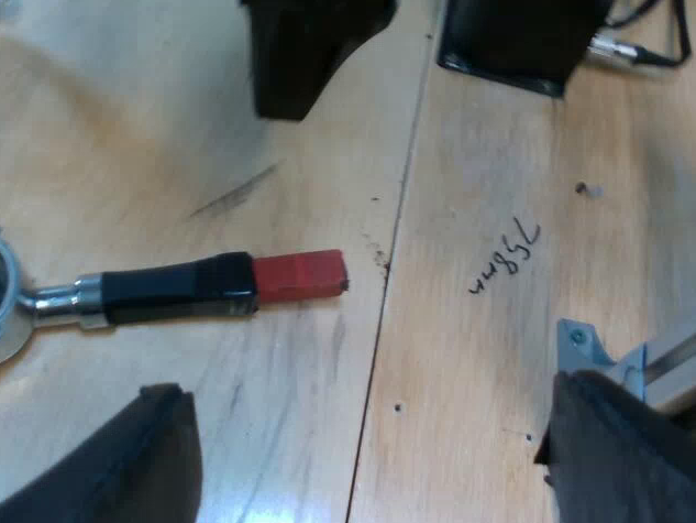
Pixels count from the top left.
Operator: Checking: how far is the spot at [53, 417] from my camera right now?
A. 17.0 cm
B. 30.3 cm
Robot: B. 30.3 cm
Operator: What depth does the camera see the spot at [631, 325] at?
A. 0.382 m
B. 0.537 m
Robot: A. 0.382 m
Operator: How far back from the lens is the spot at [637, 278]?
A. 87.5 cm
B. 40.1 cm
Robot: B. 40.1 cm
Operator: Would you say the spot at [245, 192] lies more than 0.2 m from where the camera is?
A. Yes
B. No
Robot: A. Yes
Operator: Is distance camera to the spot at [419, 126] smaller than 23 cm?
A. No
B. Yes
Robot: A. No
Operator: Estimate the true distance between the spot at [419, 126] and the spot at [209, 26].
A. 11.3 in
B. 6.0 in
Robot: B. 6.0 in
